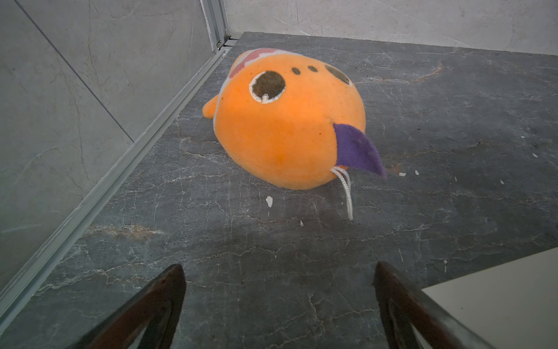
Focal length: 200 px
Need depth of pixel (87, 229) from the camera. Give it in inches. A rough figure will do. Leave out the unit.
7
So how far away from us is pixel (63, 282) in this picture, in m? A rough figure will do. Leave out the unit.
0.15
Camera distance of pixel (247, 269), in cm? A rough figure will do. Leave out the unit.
15
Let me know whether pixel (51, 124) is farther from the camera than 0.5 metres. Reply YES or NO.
NO
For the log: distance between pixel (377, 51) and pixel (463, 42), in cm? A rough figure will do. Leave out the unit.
16
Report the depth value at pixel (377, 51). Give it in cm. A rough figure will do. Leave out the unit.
32
